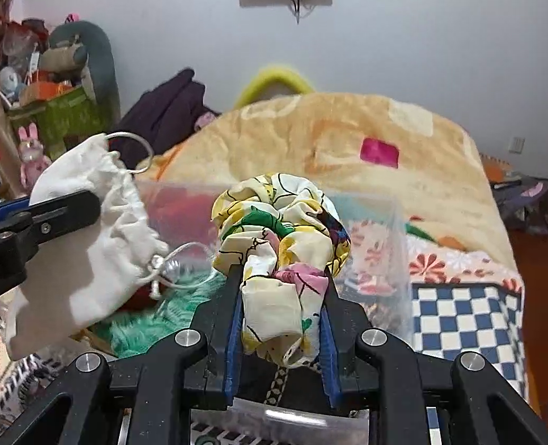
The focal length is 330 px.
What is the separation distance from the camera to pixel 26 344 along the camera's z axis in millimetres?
118

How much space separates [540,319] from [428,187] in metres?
0.809

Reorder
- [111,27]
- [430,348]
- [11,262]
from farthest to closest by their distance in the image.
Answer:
[111,27]
[430,348]
[11,262]

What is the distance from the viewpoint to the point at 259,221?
0.126 metres

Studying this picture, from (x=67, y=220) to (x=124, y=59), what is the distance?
1745 mm

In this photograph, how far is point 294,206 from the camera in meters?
0.129

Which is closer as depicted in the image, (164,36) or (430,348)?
(430,348)

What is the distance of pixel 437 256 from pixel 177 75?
3.085ft

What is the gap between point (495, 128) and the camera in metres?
1.327

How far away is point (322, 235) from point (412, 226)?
1.061 ft

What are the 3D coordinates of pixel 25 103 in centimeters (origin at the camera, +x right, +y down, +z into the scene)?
(-121.1, -55.0, 117.0)

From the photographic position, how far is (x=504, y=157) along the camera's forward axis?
4.600 feet

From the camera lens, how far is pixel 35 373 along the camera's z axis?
192mm

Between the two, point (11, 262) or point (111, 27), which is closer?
point (11, 262)

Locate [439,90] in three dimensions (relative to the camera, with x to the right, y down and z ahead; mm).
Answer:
(776, -603, 1293)

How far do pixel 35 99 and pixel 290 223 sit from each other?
1.633m

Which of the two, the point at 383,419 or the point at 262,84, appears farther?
the point at 262,84

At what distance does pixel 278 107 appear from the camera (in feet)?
2.504

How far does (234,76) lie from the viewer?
1453 millimetres

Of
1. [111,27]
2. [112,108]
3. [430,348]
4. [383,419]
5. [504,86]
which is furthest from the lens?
[112,108]

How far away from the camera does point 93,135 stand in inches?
58.89

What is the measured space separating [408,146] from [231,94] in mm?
1093

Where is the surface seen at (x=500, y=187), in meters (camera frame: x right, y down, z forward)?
(0.944, -0.126, 1.125)
